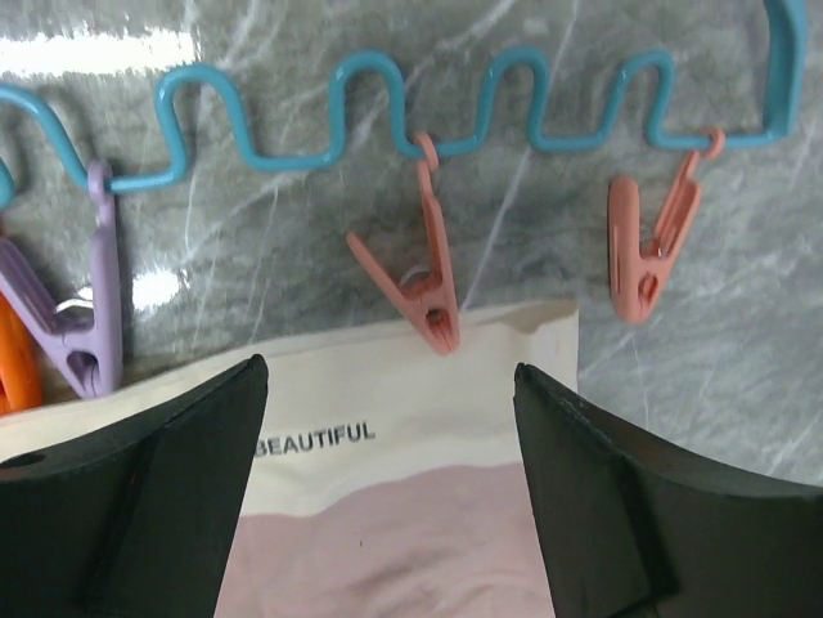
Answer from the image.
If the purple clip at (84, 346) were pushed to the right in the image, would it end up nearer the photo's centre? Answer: yes
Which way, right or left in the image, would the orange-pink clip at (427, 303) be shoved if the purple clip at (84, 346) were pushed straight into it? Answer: right
